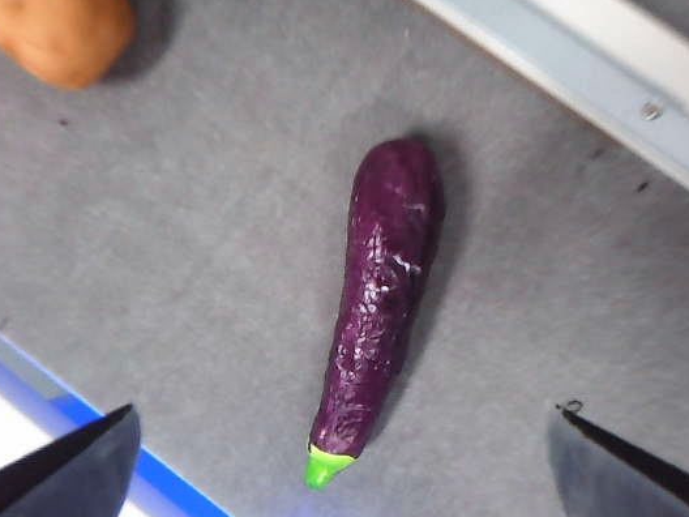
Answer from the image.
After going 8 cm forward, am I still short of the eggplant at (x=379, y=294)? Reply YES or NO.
YES
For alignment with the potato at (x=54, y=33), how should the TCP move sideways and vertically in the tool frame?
12.2 cm left / 8.9 cm up
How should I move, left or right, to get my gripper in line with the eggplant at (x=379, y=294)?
right
